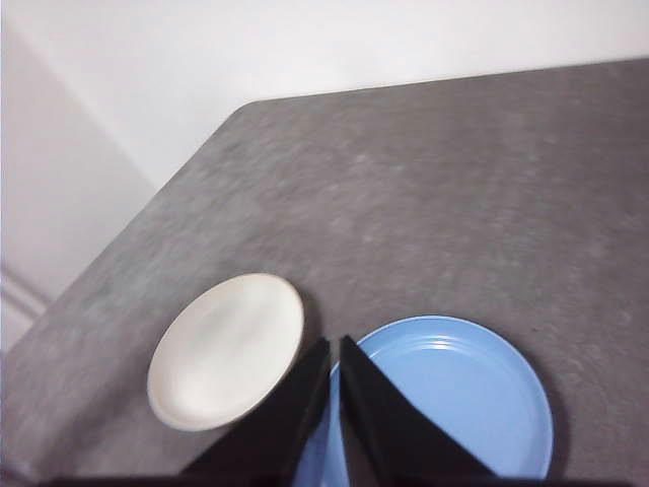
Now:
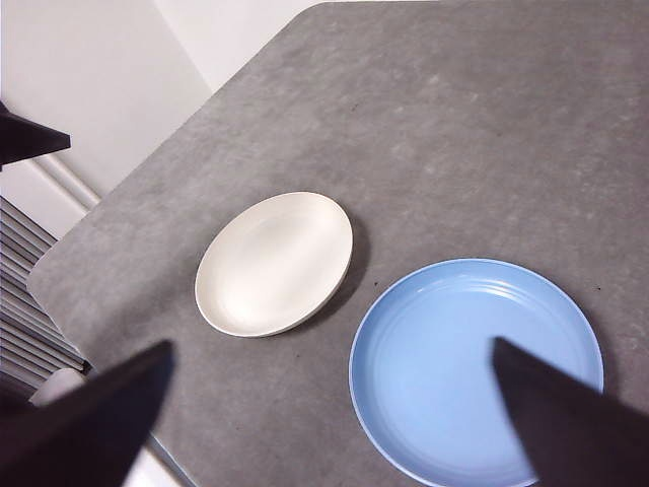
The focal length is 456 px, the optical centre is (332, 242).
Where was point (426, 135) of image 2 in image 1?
[361, 208]
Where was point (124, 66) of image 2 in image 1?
[66, 175]
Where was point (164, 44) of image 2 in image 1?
[106, 150]
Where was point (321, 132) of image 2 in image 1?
[264, 216]
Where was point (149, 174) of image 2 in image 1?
[95, 277]
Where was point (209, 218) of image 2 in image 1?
[159, 312]
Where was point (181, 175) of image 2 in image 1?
[128, 273]
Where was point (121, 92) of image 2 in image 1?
[64, 200]
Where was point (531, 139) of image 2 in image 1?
[453, 201]
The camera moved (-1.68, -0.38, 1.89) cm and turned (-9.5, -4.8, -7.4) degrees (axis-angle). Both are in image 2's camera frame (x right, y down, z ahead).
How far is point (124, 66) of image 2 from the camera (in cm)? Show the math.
In image 1: (66, 175)
Lens distortion: small
Corrected for the turn = (66, 175) rotated by (9.5, 4.8, 7.4) degrees = (120, 68)
Disparity in x = 120 - 124 = -4 px, too small to triangulate
Depth by eye ≈ 132.4 cm
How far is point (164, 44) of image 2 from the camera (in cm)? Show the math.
In image 1: (106, 150)
Lens distortion: small
Corrected for the turn = (106, 150) rotated by (9.5, 4.8, 7.4) degrees = (160, 46)
Disparity in x = 160 - 164 = -4 px, too small to triangulate
Depth by eye ≈ 137.8 cm
